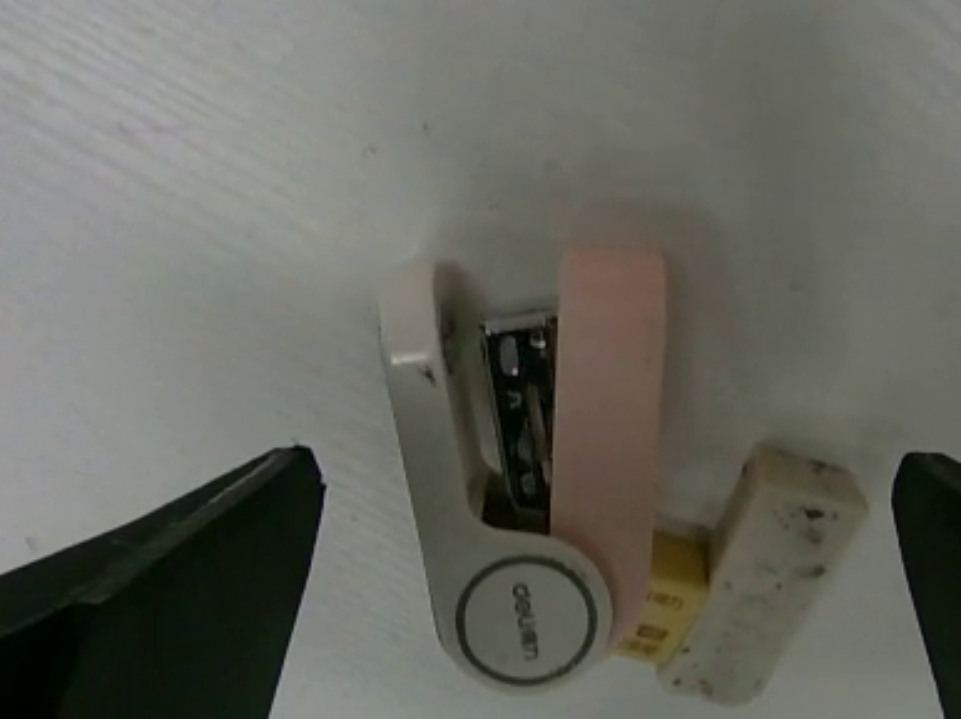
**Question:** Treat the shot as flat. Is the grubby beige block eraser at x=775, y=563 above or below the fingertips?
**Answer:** below

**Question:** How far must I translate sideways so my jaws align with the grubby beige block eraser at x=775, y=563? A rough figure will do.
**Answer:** right by 3 centimetres

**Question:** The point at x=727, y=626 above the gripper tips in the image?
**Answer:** no

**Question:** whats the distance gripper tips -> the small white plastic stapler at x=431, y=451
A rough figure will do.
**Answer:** 3 centimetres

